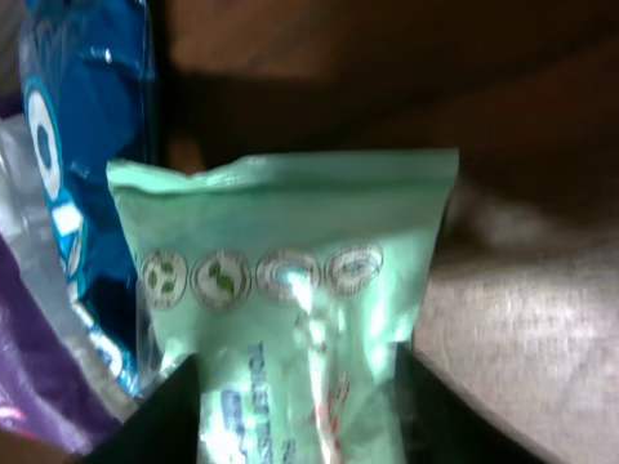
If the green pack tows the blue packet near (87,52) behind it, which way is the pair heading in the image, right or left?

right

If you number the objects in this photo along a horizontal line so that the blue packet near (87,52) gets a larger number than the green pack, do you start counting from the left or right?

right

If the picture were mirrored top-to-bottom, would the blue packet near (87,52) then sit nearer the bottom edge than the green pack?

yes

